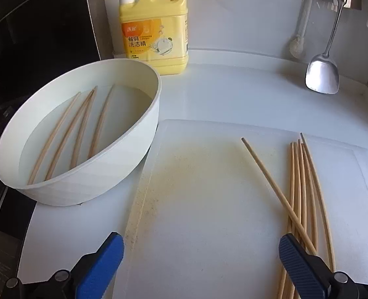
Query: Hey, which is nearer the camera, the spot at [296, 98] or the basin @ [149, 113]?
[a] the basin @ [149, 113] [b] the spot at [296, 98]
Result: a
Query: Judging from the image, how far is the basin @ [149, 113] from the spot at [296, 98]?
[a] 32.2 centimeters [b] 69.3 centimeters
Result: a
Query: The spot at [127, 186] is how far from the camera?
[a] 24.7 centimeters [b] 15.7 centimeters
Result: a
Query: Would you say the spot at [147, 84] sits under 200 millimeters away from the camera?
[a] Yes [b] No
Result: b
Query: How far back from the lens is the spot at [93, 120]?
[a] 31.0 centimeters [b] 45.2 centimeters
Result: a
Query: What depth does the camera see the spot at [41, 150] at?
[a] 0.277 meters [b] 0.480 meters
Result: a
